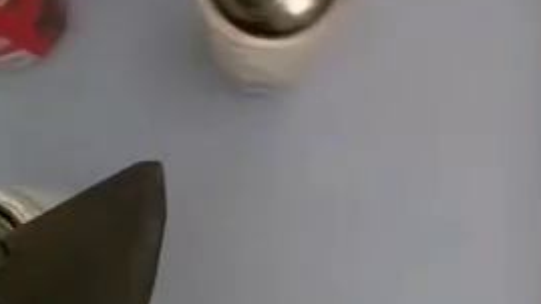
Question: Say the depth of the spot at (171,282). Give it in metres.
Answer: 0.379 metres

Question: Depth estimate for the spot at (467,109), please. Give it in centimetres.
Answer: 39.2 centimetres

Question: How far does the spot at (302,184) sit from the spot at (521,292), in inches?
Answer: 5.8 inches

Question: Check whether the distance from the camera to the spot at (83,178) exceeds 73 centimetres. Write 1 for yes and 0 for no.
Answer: 0

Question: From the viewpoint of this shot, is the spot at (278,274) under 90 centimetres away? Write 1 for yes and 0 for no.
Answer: 1

